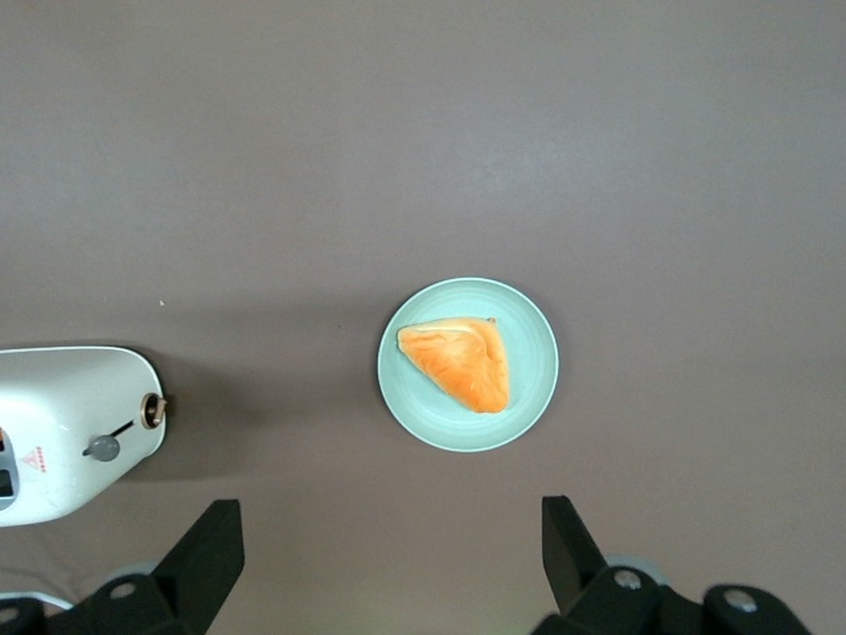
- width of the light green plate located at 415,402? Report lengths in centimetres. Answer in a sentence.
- The width of the light green plate located at 415,402 is 20.2cm.
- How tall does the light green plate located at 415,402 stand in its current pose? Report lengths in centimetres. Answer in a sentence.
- The light green plate located at 415,402 rises 1.7cm from the work surface.
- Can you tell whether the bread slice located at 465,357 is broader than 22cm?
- no
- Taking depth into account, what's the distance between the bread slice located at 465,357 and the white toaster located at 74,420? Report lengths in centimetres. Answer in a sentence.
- The actual distance between the bread slice located at 465,357 and the white toaster located at 74,420 is close to 36.6cm.
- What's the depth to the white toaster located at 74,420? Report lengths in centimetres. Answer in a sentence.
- The distance from the camera to the white toaster located at 74,420 is 44.5cm.
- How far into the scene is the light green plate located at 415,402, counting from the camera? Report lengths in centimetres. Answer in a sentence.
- The z-distance from the camera to the light green plate located at 415,402 is 58.6cm.
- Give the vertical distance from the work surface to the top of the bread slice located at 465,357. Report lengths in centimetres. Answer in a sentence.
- The top of the bread slice located at 465,357 is 4.8cm above the work surface.
